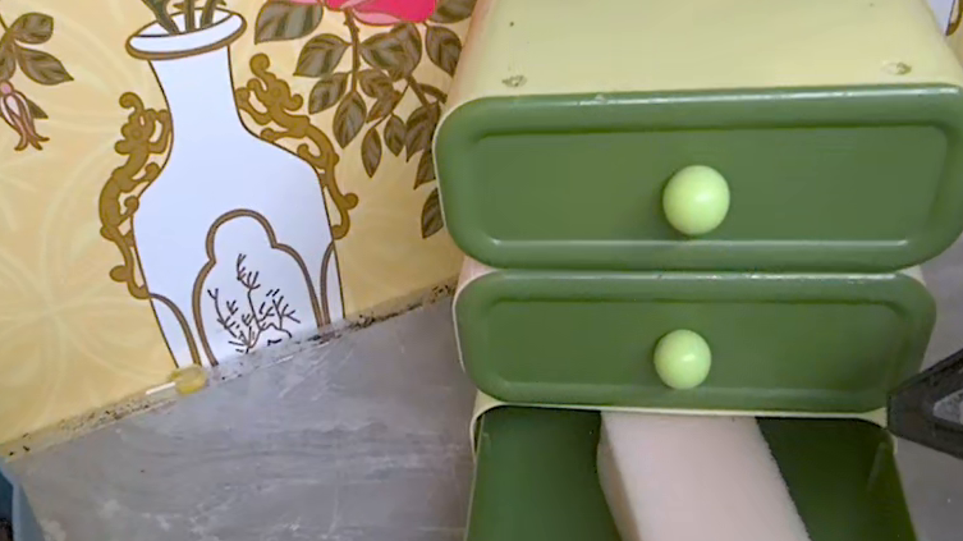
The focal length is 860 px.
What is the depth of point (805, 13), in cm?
32.4
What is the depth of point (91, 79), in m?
0.479
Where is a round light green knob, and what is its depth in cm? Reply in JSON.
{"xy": [698, 191], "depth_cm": 29.9}
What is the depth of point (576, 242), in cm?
33.3
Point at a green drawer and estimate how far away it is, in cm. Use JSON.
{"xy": [819, 339], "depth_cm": 32.8}
